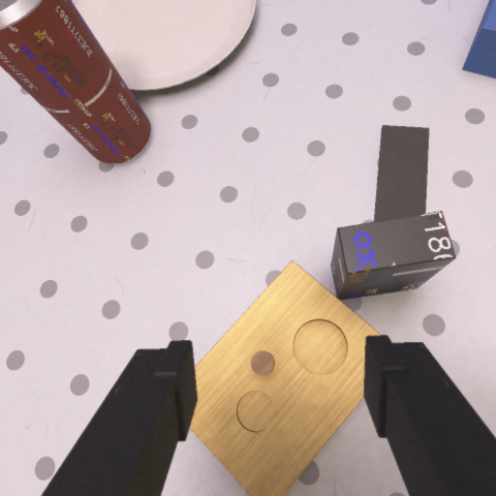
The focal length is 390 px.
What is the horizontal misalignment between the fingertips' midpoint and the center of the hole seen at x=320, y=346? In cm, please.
Approx. 1.9 centimeters
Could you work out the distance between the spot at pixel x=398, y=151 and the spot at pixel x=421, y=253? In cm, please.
Approx. 11.9 centimeters
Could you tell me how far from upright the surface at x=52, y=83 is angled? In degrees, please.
Approx. 0°
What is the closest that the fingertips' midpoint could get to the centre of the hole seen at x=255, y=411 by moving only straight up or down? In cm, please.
Approx. 3.5 centimeters
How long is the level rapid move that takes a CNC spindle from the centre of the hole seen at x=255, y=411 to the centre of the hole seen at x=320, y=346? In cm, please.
Approx. 5.4 centimeters
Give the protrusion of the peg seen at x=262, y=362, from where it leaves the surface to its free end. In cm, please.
Approx. 0.8 centimeters
